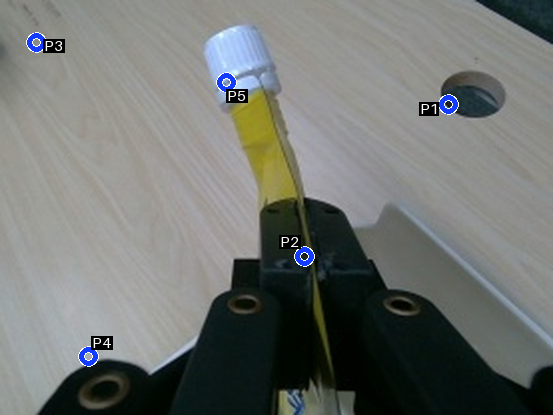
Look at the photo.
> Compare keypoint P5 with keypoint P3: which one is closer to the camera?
keypoint P5
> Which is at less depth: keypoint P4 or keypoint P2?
keypoint P2
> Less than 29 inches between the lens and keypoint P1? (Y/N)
Y
